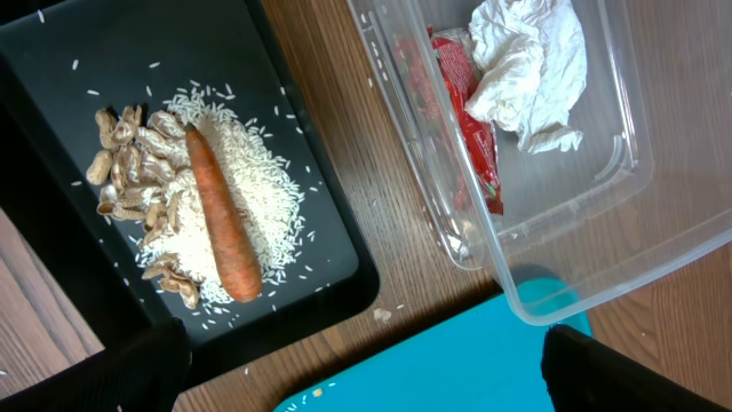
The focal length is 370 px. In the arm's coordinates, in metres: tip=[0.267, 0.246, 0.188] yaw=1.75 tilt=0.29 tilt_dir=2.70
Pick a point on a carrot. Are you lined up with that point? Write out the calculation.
Carrot: at (237, 263)
Where the gripper would land: (323, 195)
Gap right in the picture ~ -0.060 m
Gap up in the picture ~ -0.041 m
Picture right, in the arm's axes = (cos(yaw), sin(yaw)) = (cos(1.75), sin(1.75)) = (-0.178, 0.984)
Picture up, in the arm's axes = (-sin(yaw), cos(yaw)) = (-0.984, -0.178)
Move = gap right * picture right + gap up * picture up = -0.060 * (-0.178, 0.984) + (-0.041) * (-0.984, -0.178) = (0.051, -0.052) m
Target = tip + move = (0.267, 0.246) + (0.051, -0.052) = (0.318, 0.194) m
Length of the move = sqrt(0.051**2 + (-0.052)**2) = 0.073 m
Lined up (within 0.02 m)? 0.073 >= 0.02, so no
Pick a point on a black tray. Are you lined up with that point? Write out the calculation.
Black tray: at (212, 45)
Where the gripper would land: (323, 195)
Gap right in the picture ~ -0.073 m
Gap up in the picture ~ 0.104 m
Picture right, in the arm's axes = (cos(yaw), sin(yaw)) = (cos(1.75), sin(1.75)) = (-0.178, 0.984)
Picture up, in the arm's axes = (-sin(yaw), cos(yaw)) = (-0.984, -0.178)
Move = gap right * picture right + gap up * picture up = -0.073 * (-0.178, 0.984) + 0.104 * (-0.984, -0.178) = (-0.089, -0.090) m
Target = tip + move = (0.267, 0.246) + (-0.089, -0.090) = (0.178, 0.156) m
Length of the move = sqrt((-0.089)**2 + (-0.090)**2) = 0.127 m
Lined up (within 0.02 m)? 0.127 >= 0.02, so no
